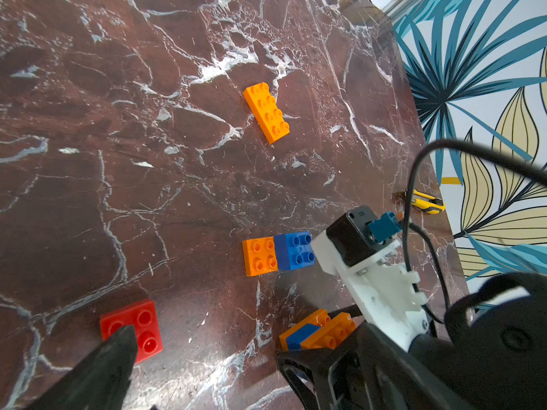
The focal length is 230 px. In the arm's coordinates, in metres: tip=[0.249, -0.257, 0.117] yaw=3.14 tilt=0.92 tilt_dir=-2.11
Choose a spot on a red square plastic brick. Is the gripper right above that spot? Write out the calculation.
Red square plastic brick: pixel (138, 313)
Going straight down, the gripper lands at: (170, 307)
Gap right in the picture ≈ -0.027 m
Gap up in the picture ≈ 0.000 m
Picture right, in the arm's axes = (cos(yaw), sin(yaw)) = (cos(3.14), sin(3.14)) = (-1.000, 0.002)
Picture up, in the arm's axes = (-sin(yaw), cos(yaw)) = (-0.002, -1.000)
Move = gap right × picture right + gap up × picture up = -0.027 × (-1.000, 0.002) + 0.000 × (-0.002, -1.000) = (0.027, 0.000) m
Target = tip + move = (0.249, -0.257) + (0.027, 0.000) = (0.276, -0.257) m
Distance to move = √(0.027² + 0.000²) = 0.027 m
Lined up (within 0.02 m)? 0.027 ≥ 0.02, so no
